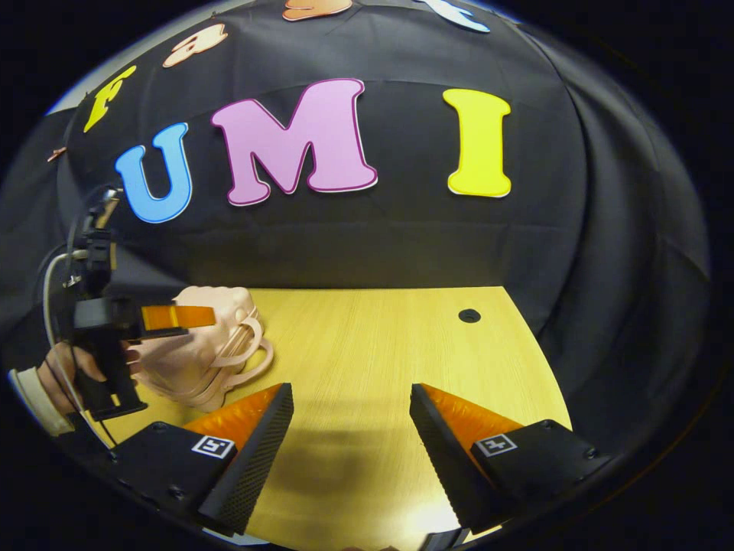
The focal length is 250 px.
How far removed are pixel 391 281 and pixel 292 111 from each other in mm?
535

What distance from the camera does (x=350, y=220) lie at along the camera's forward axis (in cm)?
55.5

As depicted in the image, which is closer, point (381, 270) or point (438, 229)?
point (438, 229)

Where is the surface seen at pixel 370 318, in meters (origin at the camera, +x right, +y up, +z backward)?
(0.009, -0.116, -0.576)

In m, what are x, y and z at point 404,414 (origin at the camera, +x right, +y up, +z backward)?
(0.064, -0.247, -0.331)

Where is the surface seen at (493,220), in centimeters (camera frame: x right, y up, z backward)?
(31.3, 15.2, -53.7)

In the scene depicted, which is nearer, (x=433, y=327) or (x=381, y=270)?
(x=433, y=327)

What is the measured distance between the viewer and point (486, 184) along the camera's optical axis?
1.597ft

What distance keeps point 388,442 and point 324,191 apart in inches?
21.61

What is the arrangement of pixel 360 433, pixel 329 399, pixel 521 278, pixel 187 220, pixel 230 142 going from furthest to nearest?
pixel 521 278
pixel 187 220
pixel 230 142
pixel 329 399
pixel 360 433

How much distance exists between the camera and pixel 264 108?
38.1 centimetres

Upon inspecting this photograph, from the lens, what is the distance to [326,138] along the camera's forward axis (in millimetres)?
434

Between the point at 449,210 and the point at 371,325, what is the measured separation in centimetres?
35.0

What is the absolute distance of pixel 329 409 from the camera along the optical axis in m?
0.349

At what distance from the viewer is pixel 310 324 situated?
0.571 m

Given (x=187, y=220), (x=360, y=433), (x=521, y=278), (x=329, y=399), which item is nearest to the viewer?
(x=360, y=433)

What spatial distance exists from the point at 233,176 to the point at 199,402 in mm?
547

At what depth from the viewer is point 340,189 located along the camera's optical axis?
504mm

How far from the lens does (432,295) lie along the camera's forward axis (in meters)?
0.637

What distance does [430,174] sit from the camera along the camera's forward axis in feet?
1.584

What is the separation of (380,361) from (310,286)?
0.357m

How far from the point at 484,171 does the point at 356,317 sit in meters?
0.496

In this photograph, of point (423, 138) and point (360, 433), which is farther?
point (423, 138)
